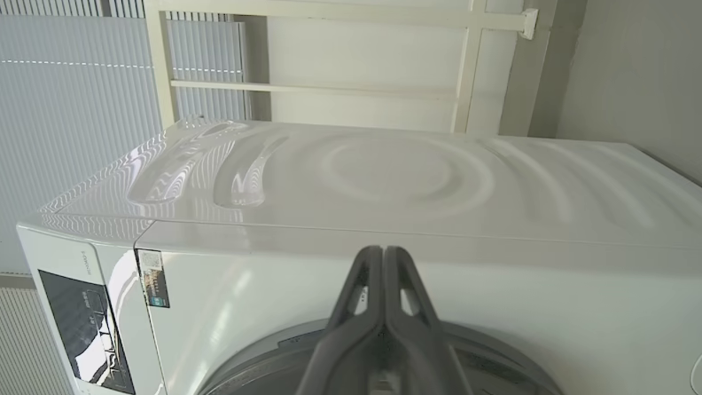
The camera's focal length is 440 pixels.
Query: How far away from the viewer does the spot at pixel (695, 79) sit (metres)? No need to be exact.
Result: I'd estimate 0.59 metres.
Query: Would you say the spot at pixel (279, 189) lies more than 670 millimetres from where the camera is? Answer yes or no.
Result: no
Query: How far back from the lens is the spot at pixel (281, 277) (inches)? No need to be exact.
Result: It's 16 inches away.
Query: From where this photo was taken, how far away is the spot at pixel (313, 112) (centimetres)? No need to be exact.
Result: That's 115 centimetres.
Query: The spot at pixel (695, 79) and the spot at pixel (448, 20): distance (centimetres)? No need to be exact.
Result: 54 centimetres
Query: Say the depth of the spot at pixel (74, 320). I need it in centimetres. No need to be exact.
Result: It's 45 centimetres away.
